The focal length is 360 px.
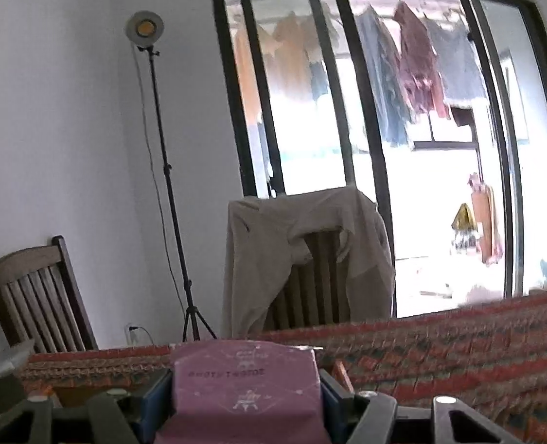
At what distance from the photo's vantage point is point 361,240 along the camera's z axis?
1.089 meters

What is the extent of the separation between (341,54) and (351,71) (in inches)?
5.25

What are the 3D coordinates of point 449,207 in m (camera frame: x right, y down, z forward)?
(1.852, -0.220, 3.522)

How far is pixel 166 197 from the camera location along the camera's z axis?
1.769m

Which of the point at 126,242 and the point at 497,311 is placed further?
the point at 126,242

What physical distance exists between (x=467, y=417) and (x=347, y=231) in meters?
1.043

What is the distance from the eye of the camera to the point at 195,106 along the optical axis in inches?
73.59

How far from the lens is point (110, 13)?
1.765 m

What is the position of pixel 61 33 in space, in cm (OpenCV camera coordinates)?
(-87.3, -87.6, 122.0)

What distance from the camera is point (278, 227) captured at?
3.760 feet

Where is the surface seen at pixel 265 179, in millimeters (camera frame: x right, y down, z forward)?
(-44, -241, 2033)

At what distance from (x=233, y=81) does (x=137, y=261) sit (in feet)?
3.673

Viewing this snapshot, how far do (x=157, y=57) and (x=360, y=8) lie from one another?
1.592 m

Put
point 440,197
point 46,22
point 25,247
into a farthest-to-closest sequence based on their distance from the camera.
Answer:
point 440,197, point 46,22, point 25,247

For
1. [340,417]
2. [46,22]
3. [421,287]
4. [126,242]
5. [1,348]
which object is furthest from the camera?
[421,287]

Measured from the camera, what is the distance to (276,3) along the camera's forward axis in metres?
2.017

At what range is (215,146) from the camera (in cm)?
190.1

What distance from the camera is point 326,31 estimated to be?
6.387ft

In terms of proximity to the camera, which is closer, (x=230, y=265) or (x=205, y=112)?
(x=230, y=265)

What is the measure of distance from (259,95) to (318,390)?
1.991m

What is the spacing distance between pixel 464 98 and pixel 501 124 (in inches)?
33.94

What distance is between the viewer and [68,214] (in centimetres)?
120.6

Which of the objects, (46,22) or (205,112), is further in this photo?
(205,112)
